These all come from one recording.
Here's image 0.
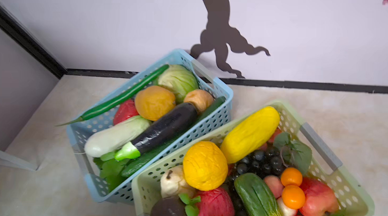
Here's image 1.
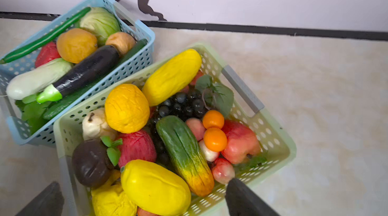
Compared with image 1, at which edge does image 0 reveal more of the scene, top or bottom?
Top.

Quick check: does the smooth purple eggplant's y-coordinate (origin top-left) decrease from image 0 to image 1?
Yes.

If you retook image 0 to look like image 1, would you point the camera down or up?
Down.

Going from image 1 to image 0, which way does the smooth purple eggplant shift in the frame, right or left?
Right.

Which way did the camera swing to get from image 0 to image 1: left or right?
Right.

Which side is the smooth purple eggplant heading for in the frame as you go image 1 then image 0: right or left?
Right.

